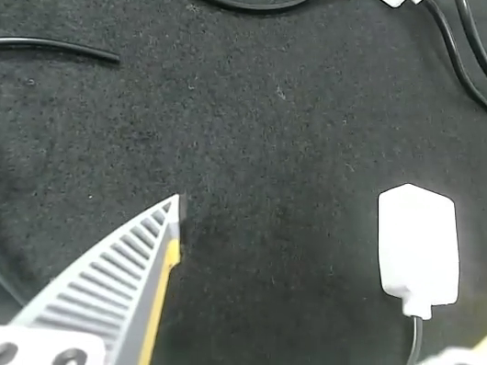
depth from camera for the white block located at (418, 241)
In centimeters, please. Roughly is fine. ~18 centimeters
